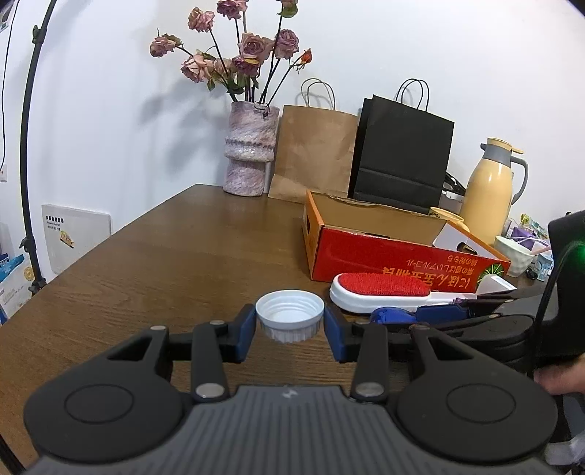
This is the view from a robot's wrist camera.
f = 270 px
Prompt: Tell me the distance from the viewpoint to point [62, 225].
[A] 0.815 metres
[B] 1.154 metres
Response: A

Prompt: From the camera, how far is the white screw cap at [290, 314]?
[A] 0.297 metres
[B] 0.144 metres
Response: B

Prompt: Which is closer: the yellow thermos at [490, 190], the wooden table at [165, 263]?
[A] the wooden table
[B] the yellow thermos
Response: A

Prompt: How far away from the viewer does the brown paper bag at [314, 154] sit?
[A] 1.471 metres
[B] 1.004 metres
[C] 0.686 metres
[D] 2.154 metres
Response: C

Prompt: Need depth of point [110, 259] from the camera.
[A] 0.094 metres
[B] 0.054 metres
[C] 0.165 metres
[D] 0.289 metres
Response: D

